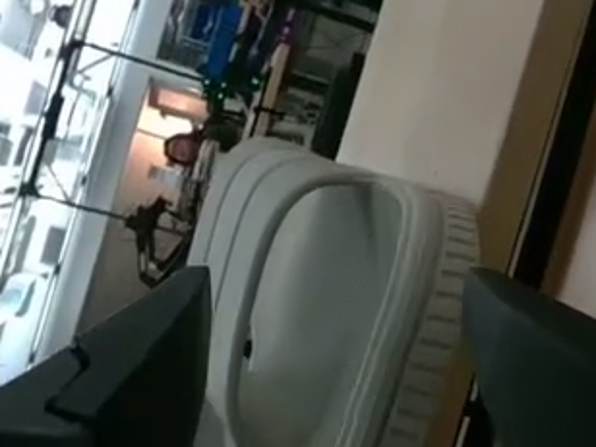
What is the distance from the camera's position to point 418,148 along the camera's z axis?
0.834 feet

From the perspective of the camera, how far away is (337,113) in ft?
8.85

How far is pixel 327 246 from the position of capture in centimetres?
19.8

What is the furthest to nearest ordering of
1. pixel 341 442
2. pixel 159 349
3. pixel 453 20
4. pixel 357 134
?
pixel 357 134
pixel 453 20
pixel 341 442
pixel 159 349

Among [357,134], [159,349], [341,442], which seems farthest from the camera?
[357,134]

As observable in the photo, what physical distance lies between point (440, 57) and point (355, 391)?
14.9 centimetres

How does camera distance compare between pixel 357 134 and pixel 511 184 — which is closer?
pixel 511 184

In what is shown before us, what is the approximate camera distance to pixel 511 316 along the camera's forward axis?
89 mm

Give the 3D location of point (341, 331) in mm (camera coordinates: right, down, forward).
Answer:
(12, 31, 184)

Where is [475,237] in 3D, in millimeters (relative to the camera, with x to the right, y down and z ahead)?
(51, 4, 182)

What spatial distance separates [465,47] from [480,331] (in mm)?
162

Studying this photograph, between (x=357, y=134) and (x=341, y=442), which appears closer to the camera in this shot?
(x=341, y=442)

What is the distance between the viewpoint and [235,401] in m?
0.20

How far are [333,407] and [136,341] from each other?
4.49 inches

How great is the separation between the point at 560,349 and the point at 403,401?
0.10m

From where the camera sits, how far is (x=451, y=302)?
172 mm

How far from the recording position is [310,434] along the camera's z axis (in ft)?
0.60

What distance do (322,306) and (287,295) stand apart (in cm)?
1.5

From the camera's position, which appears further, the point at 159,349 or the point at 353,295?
the point at 353,295

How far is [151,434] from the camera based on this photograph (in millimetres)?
74

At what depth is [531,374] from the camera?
0.278 feet

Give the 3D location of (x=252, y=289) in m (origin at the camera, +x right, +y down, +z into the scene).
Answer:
(-0.015, 0.021, 0.202)

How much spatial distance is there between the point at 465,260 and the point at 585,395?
10.4 centimetres
